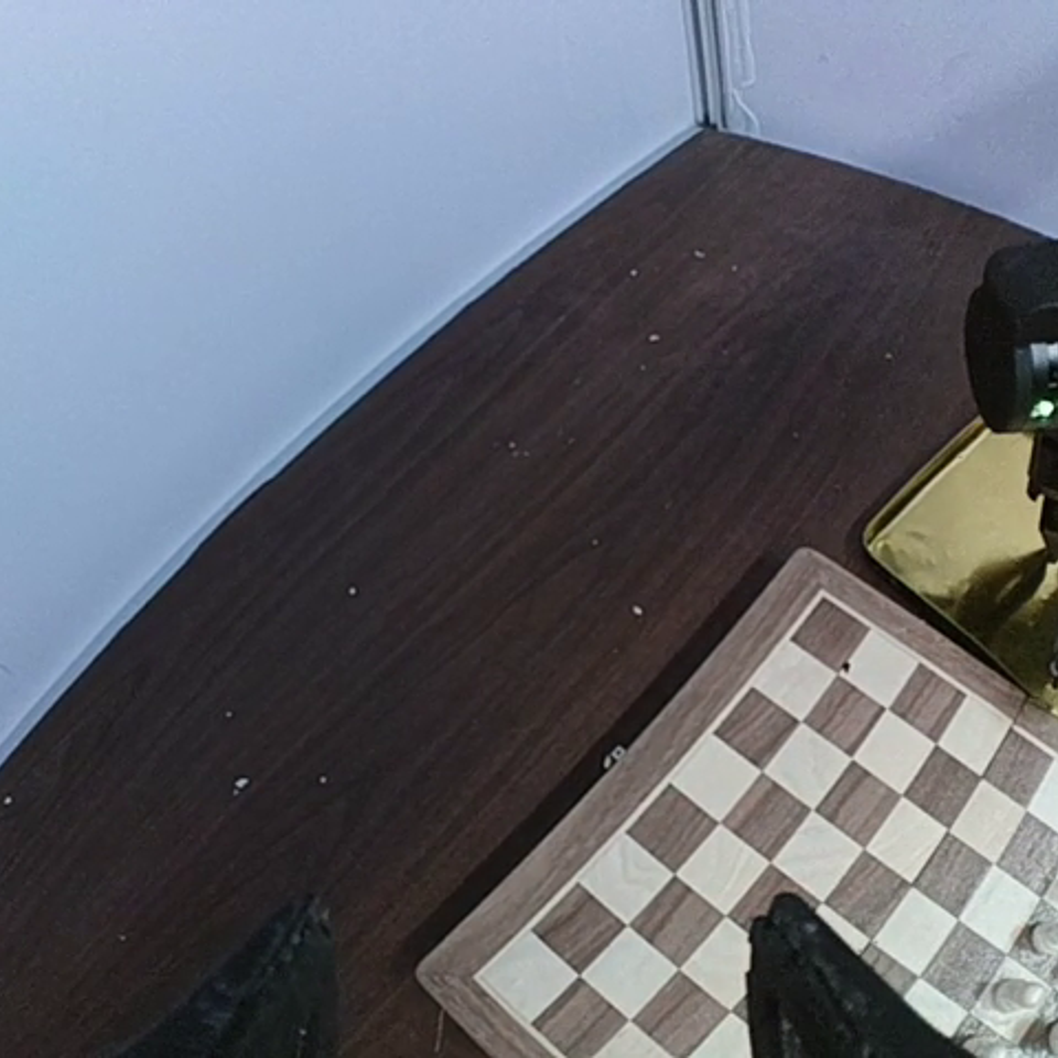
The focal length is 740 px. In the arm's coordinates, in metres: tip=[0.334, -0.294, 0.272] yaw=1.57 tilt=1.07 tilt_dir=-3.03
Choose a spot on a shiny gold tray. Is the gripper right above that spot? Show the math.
Shiny gold tray: pixel (959, 534)
Where the gripper would land: (656, 990)
Offset right in the picture ≈ 0.197 m
Offset up in the picture ≈ 0.225 m
Picture right, in the arm's axes = (cos(yaw), sin(yaw)) = (cos(1.57), sin(1.57)) = (0.001, 1.000)
Picture up, in the arm's axes = (-sin(yaw), cos(yaw)) = (-1.000, 0.001)
Move = offset right × picture right + offset up × picture up = 0.197 × (0.001, 1.000) + 0.225 × (-1.000, 0.001) = (-0.225, 0.197) m
Target = tip + move = (0.334, -0.294) + (-0.225, 0.197) = (0.109, -0.097) m
Distance to move = √((-0.225)² + 0.197²) = 0.299 m
Lined up (within 0.02 m)? 0.299 ≥ 0.02, so no
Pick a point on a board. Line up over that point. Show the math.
Board: pixel (840, 761)
Where the gripper would land: (656, 990)
Offset right in the picture ≈ 0.091 m
Offset up in the picture ≈ 0.095 m
Picture right, in the arm's axes = (cos(yaw), sin(yaw)) = (cos(1.57), sin(1.57)) = (0.001, 1.000)
Picture up, in the arm's axes = (-sin(yaw), cos(yaw)) = (-1.000, 0.001)
Move = offset right × picture right + offset up × picture up = 0.091 × (0.001, 1.000) + 0.095 × (-1.000, 0.001) = (-0.095, 0.091) m
Target = tip + move = (0.334, -0.294) + (-0.095, 0.091) = (0.239, -0.203) m
Distance to move = √((-0.095)² + 0.091²) = 0.132 m
Lined up to begin with (within 0.02 m)? 0.132 ≥ 0.02, so no
